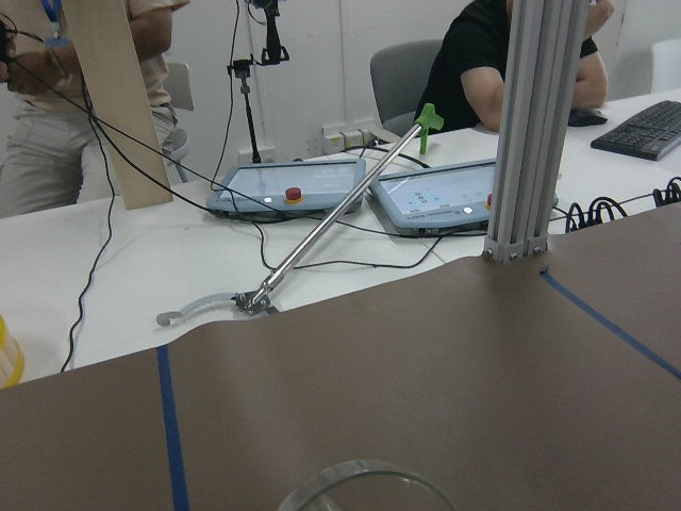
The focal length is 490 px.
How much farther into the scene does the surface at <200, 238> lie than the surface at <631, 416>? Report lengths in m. 0.501m
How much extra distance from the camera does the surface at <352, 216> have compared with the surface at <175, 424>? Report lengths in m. 0.507m
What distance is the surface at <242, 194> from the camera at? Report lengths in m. 0.921m
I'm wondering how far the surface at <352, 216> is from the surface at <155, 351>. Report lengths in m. 0.505m
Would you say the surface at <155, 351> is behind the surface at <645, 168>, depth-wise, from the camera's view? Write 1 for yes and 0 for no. 0
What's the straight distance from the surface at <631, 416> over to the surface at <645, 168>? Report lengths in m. 0.817m
